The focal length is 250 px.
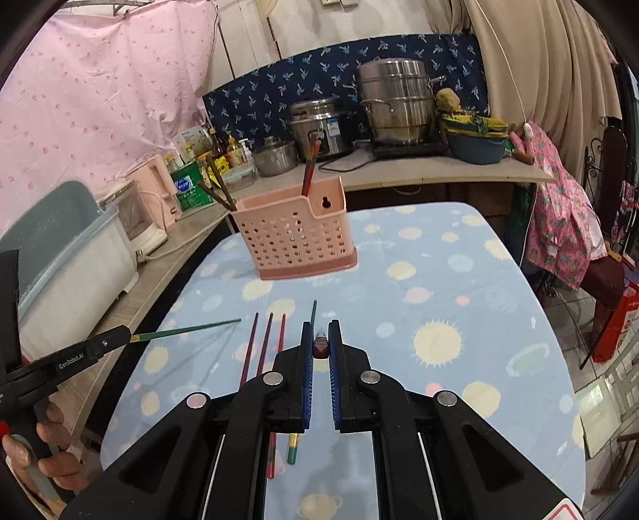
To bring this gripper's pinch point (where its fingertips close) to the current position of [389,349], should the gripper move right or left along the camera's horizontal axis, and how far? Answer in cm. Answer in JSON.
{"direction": "right", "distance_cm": 8.2}

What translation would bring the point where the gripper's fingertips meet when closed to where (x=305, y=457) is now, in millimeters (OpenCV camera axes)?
(-17, 157, 72)

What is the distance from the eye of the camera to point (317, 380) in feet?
0.903

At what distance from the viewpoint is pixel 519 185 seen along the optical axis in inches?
25.09

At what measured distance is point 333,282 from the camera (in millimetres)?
408

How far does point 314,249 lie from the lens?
0.408m

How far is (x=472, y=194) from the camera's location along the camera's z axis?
2.273 feet

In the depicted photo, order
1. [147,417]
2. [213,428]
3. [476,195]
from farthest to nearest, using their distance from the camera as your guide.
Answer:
[476,195] > [147,417] > [213,428]

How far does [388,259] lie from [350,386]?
1.203ft

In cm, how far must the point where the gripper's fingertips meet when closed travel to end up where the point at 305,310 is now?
24.5

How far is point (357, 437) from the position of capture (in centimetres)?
20.9

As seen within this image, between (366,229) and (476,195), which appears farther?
(476,195)

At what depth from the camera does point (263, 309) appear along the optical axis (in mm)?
396

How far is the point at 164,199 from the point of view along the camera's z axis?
2.249ft

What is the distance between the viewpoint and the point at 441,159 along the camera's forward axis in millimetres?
712

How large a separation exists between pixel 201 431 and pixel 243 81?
137.5cm

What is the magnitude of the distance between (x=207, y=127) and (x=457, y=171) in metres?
1.274

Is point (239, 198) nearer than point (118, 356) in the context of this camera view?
No

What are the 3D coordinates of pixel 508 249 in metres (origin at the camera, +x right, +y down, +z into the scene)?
(0.763, -0.080, 0.799)

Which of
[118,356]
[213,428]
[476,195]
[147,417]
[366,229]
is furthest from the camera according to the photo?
[476,195]

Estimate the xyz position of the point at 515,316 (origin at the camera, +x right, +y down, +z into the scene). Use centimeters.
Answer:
(26.2, 6.4, 25.4)

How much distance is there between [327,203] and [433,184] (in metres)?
0.468

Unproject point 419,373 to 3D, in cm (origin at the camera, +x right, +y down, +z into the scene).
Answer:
(11.1, 11.7, 24.6)

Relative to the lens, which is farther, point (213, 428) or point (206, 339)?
point (206, 339)

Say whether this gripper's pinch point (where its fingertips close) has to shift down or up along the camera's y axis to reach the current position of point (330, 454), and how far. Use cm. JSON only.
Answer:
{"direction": "down", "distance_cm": 15.1}

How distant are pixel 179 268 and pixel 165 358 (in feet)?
0.721

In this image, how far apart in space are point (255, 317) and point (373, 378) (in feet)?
1.120
